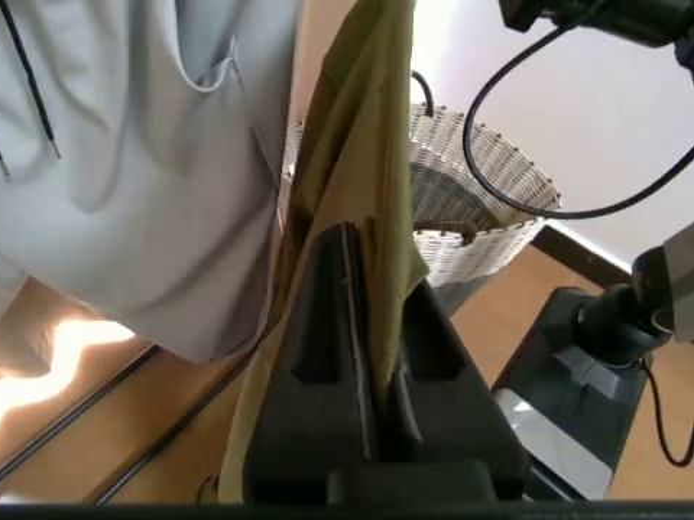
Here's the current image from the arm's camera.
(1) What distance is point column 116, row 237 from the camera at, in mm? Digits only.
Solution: 471
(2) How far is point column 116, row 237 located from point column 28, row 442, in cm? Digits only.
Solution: 64.3
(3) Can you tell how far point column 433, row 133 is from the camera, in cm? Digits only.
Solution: 100.8
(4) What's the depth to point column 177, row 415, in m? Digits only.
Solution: 0.963
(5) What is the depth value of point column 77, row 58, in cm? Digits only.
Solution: 32.9
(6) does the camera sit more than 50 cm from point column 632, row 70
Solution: Yes.
